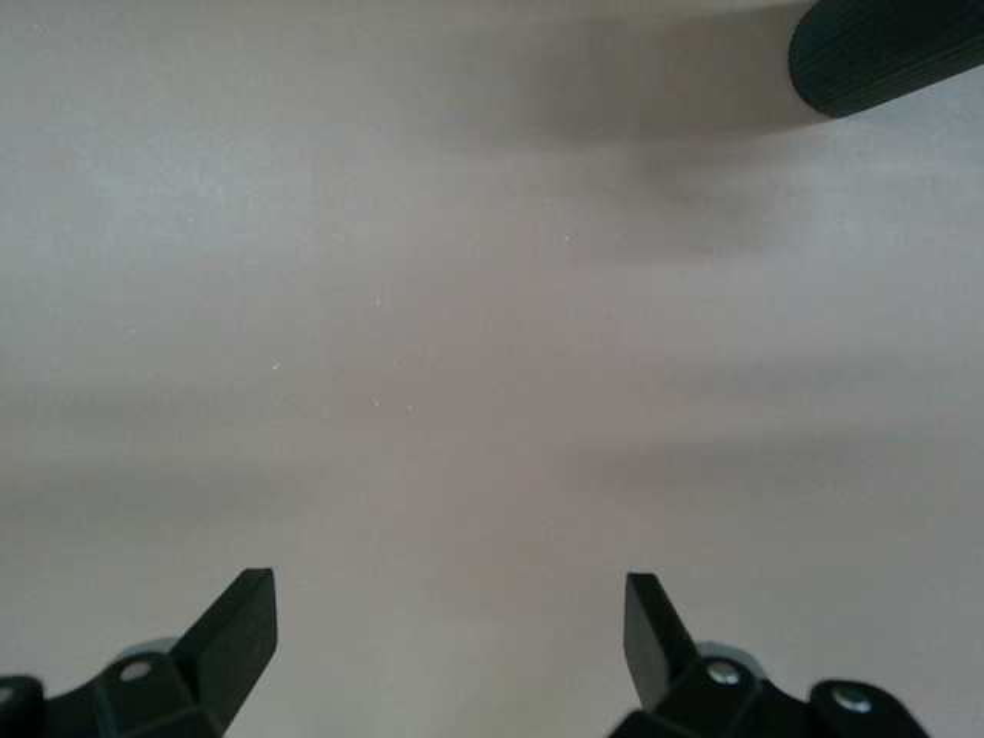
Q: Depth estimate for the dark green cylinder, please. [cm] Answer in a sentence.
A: It's 41.0 centimeters away.
